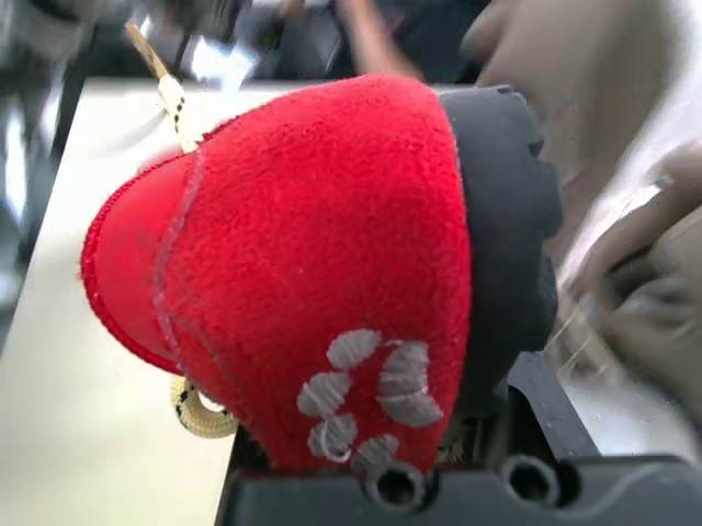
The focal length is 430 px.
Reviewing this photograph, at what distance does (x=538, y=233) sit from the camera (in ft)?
0.185

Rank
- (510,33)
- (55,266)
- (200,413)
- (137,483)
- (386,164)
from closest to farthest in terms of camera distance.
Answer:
(386,164), (200,413), (510,33), (137,483), (55,266)

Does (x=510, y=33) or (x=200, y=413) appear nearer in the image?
(x=200, y=413)

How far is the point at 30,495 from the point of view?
0.274 metres

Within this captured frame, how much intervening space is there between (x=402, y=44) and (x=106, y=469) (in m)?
0.903

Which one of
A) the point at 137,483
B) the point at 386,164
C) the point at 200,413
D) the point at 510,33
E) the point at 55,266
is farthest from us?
the point at 55,266

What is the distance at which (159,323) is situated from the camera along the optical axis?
0.213 ft

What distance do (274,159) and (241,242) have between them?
0.47 inches

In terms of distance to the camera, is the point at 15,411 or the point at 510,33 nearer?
the point at 510,33

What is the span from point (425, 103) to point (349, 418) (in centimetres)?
4.4

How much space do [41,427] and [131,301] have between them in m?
0.318

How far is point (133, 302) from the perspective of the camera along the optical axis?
7.0 centimetres

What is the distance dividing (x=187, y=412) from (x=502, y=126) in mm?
78

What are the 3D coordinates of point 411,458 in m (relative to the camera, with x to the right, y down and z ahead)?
(0.008, 0.028, 0.060)

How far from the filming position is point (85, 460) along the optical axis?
11.49 inches

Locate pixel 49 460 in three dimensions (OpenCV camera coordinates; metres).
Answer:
(-0.206, 0.137, 0.289)

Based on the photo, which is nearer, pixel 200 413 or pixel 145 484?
pixel 200 413

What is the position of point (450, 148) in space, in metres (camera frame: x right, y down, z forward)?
(0.013, -0.015, 0.055)

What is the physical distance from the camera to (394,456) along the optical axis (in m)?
0.060

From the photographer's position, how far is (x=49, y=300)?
0.379 meters

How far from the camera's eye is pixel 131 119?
1.905 ft

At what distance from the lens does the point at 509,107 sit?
64 millimetres
